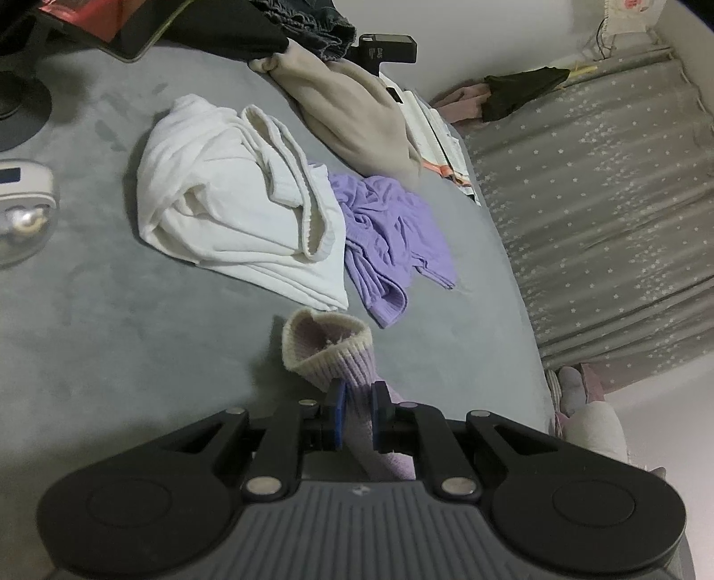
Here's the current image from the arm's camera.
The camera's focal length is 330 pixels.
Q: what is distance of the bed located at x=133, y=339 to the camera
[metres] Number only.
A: 0.122
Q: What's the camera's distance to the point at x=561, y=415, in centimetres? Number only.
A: 135.3
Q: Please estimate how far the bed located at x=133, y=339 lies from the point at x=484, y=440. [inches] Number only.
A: 5.5
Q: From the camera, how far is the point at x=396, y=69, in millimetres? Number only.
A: 1512
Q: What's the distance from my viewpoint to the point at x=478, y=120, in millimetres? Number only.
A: 1833
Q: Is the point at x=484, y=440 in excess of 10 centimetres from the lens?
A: no
